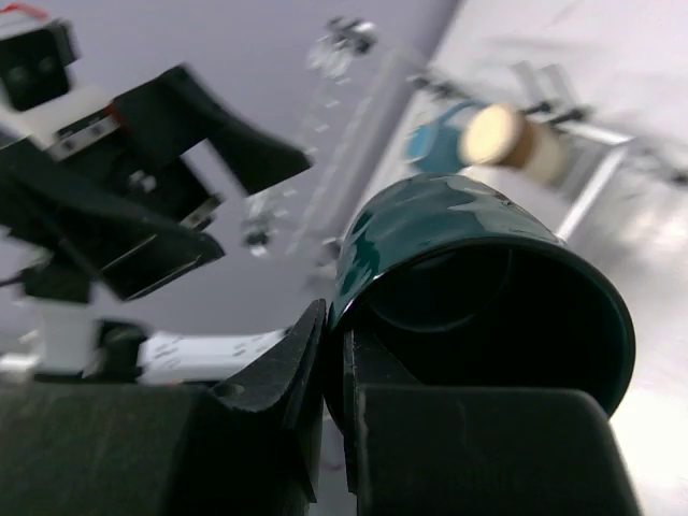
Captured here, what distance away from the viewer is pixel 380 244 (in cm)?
12.5

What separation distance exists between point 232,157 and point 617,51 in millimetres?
447

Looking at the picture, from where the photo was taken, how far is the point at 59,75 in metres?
0.25

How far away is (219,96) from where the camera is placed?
0.71 meters

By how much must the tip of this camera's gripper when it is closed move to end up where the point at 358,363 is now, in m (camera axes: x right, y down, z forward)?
(0.007, 0.004, -0.062)

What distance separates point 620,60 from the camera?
46.2cm

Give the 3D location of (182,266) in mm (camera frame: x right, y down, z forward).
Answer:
(-91, 6, 225)

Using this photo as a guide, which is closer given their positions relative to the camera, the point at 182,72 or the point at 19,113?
the point at 19,113

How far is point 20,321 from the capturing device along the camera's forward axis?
739 mm

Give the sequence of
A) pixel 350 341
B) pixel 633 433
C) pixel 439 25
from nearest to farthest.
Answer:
pixel 350 341
pixel 633 433
pixel 439 25

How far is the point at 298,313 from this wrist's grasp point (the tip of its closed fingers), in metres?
0.83

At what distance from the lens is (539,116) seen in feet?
1.48

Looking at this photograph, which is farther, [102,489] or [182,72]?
[182,72]

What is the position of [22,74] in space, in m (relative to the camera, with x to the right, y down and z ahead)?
(-0.185, -0.101, 0.233)

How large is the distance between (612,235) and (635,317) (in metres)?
0.09

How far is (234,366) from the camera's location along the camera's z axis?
1.856 ft

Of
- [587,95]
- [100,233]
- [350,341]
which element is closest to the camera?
[350,341]

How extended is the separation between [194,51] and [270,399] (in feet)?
2.40

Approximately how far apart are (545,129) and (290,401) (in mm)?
448

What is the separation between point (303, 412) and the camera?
7.0 cm

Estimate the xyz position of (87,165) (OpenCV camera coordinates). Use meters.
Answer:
(-0.165, -0.056, 0.260)

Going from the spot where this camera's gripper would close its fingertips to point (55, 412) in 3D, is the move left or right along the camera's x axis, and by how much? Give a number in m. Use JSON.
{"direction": "left", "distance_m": 0.018}

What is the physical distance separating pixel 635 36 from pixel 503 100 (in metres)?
0.17

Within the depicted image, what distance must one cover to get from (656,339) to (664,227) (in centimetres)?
10.3

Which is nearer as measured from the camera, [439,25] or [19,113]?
[19,113]

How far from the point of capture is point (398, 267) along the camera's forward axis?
107 millimetres

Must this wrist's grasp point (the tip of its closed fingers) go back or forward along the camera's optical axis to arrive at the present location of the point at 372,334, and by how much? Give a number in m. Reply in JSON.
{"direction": "back", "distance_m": 0.043}
